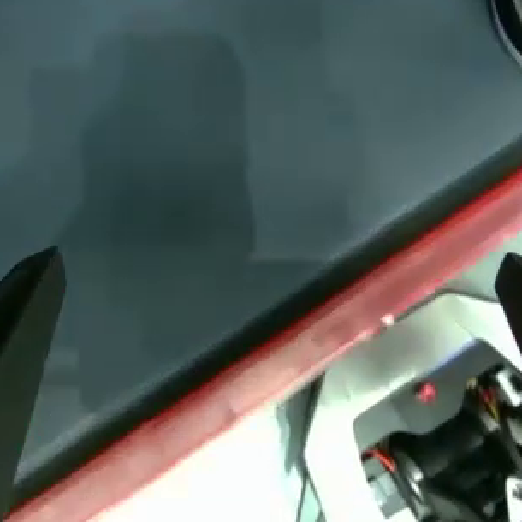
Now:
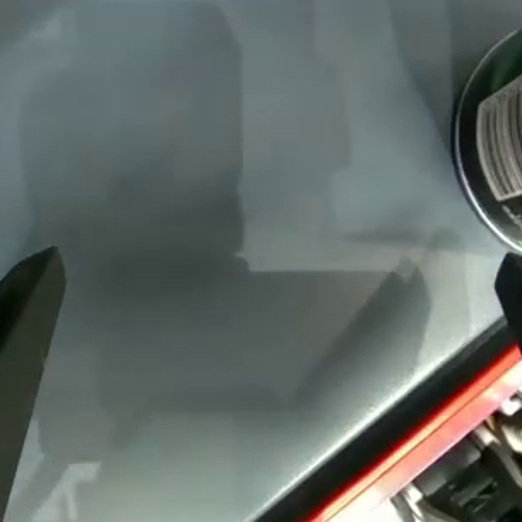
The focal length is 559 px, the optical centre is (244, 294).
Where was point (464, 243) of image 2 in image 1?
[499, 74]
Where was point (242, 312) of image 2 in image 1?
[308, 113]
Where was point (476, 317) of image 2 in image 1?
[505, 135]
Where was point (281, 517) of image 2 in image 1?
[329, 284]
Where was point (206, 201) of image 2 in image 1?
[285, 20]
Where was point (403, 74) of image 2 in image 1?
out of view
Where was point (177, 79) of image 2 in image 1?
out of view
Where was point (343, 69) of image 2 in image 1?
out of view
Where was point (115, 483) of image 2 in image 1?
[193, 242]
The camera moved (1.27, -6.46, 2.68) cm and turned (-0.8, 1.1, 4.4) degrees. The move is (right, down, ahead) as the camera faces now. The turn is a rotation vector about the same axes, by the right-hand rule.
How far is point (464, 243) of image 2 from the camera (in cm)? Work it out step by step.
In image 1: (499, 74)
Lens distortion: small
Corrected for the turn = (499, 74) rotated by (0.8, -1.1, -4.4) degrees = (470, 48)
Disparity in y = 48 − 243 = -195 px
Pixels from centre = 48 − 294 = -246 px
Depth = (focal length × move down − pixels from centre × move ahead) / disparity = (559 × (-6.46) − (-246) × 2.68) / (-195) = (-3611.14 − (-659.28)) / (-195) = -2951.86 / (-195) = 15.1 cm
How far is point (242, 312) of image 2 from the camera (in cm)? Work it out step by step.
In image 1: (308, 113)
Lens distortion: small
Corrected for the turn = (308, 113) rotated by (0.8, -1.1, -4.4) degrees = (283, 101)
Disparity in y = 101 − 312 = -211 px
Pixels from centre = 101 − 294 = -193 px
Depth = (focal length × move down − pixels from centre × move ahead) / disparity = (559 × (-6.46) − (-193) × 2.68) / (-211) = (-3611.14 − (-517.24)) / (-211) = -3093.9 / (-211) = 14.7 cm
